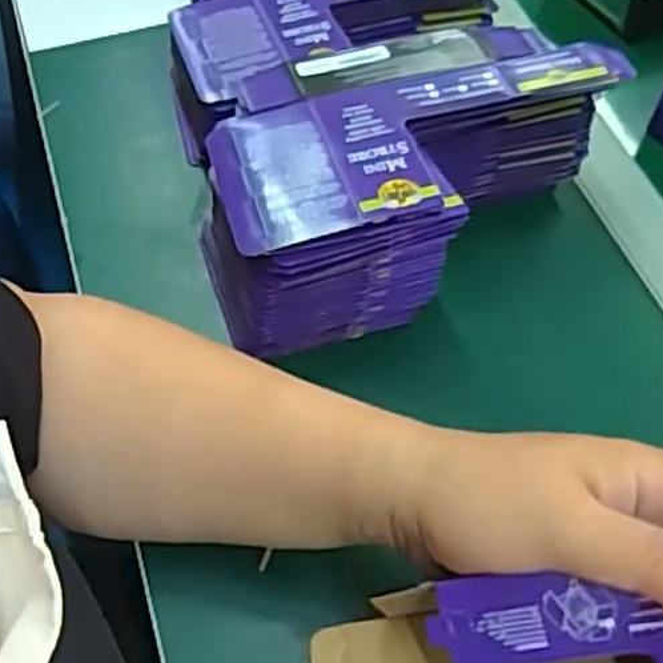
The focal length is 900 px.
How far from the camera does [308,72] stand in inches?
19.16

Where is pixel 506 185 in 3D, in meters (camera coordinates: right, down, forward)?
(0.097, -0.083, 0.520)

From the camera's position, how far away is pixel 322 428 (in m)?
0.35

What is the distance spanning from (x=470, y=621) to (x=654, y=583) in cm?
5.9

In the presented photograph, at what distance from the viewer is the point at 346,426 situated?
0.35m

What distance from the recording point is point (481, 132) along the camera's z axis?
0.48 meters

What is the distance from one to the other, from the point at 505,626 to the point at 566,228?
0.989 feet

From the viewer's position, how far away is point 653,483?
0.31 metres

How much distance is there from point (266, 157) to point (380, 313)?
98mm

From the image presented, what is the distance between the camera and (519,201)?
53.5 centimetres

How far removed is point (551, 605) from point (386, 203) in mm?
188

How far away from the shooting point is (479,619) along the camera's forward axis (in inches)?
12.20

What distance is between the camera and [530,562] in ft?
1.00

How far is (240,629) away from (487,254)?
9.67 inches

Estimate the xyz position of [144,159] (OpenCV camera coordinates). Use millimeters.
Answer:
(-117, -107, 548)

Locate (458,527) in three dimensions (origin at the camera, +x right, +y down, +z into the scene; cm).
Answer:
(4.2, 6.7, 31.7)

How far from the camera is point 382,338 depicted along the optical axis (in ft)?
1.64

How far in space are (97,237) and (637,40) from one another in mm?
395
